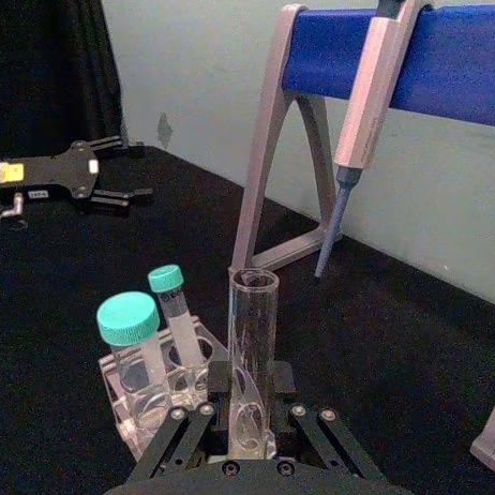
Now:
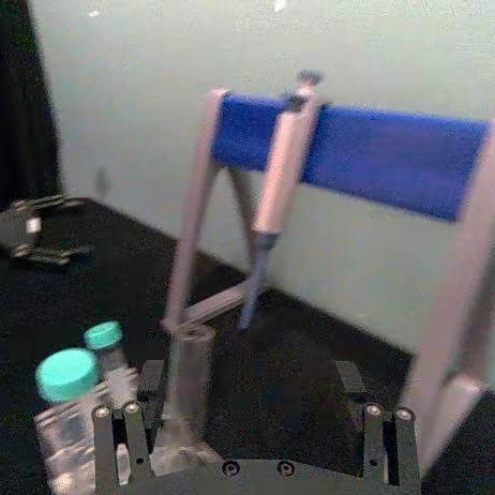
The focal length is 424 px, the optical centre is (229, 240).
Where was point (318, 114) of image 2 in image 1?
[416, 17]
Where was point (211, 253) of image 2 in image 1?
[279, 199]
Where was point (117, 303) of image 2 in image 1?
[180, 250]
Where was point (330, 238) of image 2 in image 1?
[417, 179]
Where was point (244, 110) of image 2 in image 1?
[322, 27]
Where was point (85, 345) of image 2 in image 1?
[146, 289]
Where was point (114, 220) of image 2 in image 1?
[176, 167]
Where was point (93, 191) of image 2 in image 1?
[155, 139]
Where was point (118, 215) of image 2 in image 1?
[180, 162]
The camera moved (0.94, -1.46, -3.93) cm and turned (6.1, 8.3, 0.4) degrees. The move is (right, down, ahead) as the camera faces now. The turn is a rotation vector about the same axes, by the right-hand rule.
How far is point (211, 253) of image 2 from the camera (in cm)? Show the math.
Match in image 1: (279, 199)
Lens distortion: small
Corrected for the turn = (279, 199) rotated by (-6.1, -8.3, -0.4) degrees = (217, 244)
Shift in y = 244 - 253 = -9 px, too small to triangulate
Depth ~ 70.4 cm
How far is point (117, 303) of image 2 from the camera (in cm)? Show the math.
Match in image 1: (180, 250)
Lens distortion: small
Corrected for the turn = (180, 250) rotated by (-6.1, -8.3, -0.4) degrees = (116, 297)
Shift in y = 297 - 303 = -6 px, too small to triangulate
Depth ~ 56.3 cm
